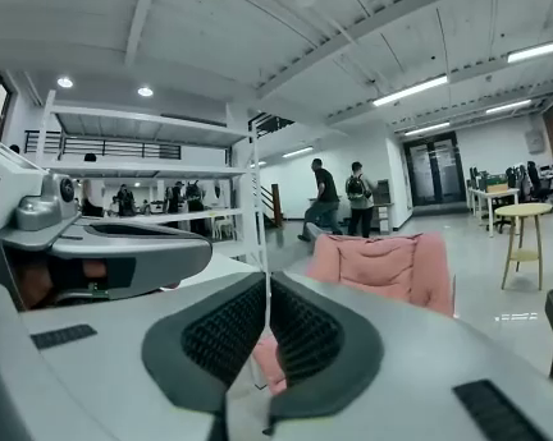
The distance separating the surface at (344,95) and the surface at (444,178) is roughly 14 feet.
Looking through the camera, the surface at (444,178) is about 15 feet away.
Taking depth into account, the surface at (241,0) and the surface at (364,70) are 7 feet apart.
